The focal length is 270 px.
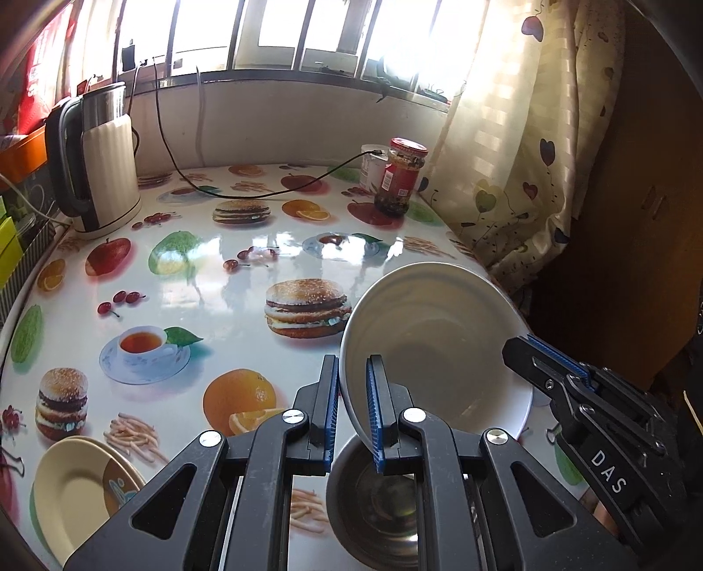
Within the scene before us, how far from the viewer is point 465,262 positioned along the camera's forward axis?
16.41 inches

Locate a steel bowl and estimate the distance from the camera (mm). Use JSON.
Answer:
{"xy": [374, 505], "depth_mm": 161}

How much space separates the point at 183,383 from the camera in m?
0.199

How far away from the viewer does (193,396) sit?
19.3 cm

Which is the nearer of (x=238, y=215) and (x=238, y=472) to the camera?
(x=238, y=472)

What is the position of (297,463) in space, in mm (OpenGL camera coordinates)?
(-15, -48, -65)

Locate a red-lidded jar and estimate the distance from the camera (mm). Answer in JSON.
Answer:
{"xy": [400, 176], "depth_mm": 419}

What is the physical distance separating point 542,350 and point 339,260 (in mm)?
276

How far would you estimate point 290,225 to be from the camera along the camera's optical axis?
0.389 meters

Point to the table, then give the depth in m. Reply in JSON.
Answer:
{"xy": [198, 272], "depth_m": 0.288}

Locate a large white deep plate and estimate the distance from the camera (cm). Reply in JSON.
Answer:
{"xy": [440, 347], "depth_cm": 15.9}

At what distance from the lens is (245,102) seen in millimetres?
428

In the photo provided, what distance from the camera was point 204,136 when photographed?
1.472 ft

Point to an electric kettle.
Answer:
(106, 167)

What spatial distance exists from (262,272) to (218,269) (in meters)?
0.056

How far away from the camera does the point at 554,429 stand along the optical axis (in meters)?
0.228

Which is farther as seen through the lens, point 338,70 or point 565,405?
point 338,70

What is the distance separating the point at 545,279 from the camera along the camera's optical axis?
0.796 metres

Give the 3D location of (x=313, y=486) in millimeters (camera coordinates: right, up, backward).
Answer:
(-27, -148, -168)

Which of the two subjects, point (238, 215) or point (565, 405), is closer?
point (565, 405)

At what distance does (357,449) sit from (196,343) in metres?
0.177

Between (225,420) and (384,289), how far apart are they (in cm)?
16.8
